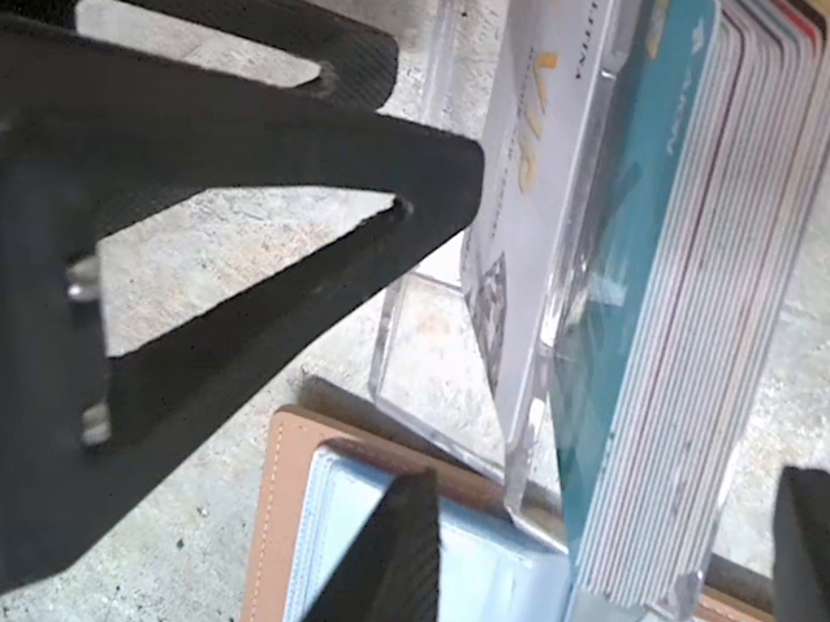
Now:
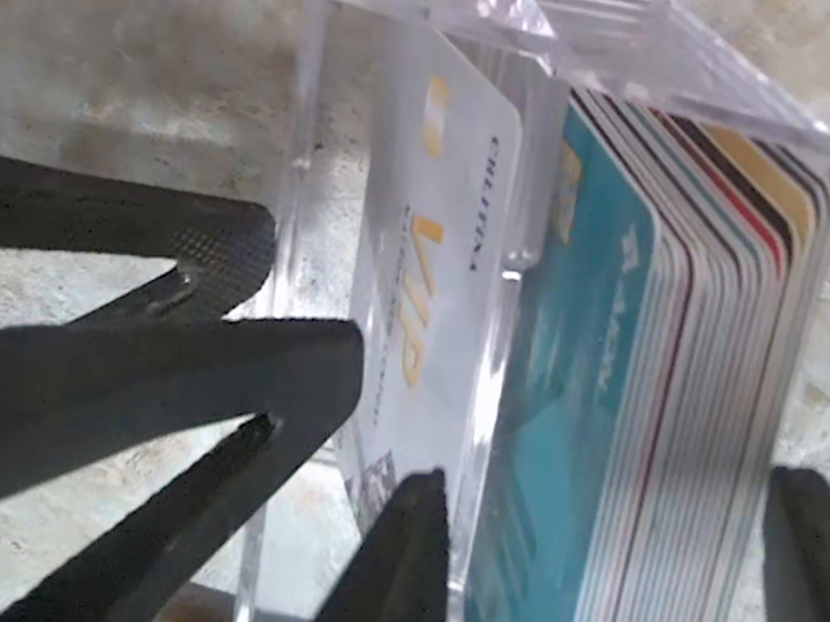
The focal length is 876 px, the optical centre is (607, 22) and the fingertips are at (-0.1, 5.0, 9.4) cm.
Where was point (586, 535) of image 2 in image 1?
[649, 262]
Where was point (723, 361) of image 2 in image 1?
[767, 119]
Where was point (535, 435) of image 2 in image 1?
[619, 215]
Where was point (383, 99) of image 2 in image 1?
out of view
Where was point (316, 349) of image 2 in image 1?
[444, 149]
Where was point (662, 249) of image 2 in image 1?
[720, 31]
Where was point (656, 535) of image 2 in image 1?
[707, 259]
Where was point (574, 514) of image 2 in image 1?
[640, 253]
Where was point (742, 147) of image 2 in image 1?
out of view
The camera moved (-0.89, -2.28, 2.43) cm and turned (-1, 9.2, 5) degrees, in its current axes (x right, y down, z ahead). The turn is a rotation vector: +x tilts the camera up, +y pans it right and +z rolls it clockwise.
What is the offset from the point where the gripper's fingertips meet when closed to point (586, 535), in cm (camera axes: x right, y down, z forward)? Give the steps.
Match in image 1: (649, 262)
Lens distortion: small
With the camera's turn undone = (649, 262) rotated by (1, -9.2, -5) degrees = (528, 248)
Parallax in y = 248 − 535 = -287 px
Pixels from centre = 248 − 22 = 226 px
Depth = (focal length × move down − pixels from centre × move ahead) / parallax = (876 × (-2.28) − 226 × 2.43) / (-287) = (-1997.28 − 549.18) / (-287) = -2546.46 / (-287) = 8.9 cm
Right of the camera ≈ -0.2 cm
Down from the camera ≈ 4.8 cm
Offset = (right, down, depth) − fingertips = (-0.2, 4.8, 8.9) − (-0.1, 5.0, 9.4) = (-0.1, -0.2, -0.5) cm
Is that point where the fingertips would close? yes
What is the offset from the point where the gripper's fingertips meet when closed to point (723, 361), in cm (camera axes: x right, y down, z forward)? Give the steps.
Match in image 1: (767, 119)
Lens distortion: small
With the camera's turn undone = (767, 119) rotated by (1, -9.2, -5) degrees = (632, 94)
Parallax in y = 94 − 361 = -267 px
Pixels from centre = 94 − 22 = 72 px
Depth = (focal length × move down − pixels from centre × move ahead) / parallax = (876 × (-2.28) − 72 × 2.43) / (-267) = (-1997.28 − 174.96) / (-267) = -2172.24 / (-267) = 8.1 cm
Right of the camera ≈ 1.1 cm
Down from the camera ≈ 2.9 cm
Offset = (right, down, depth) − fingertips = (1.1, 2.9, 8.1) − (-0.1, 5.0, 9.4) = (1.2, -2.1, -1.3) cm
Is that point where the fingertips would close? no
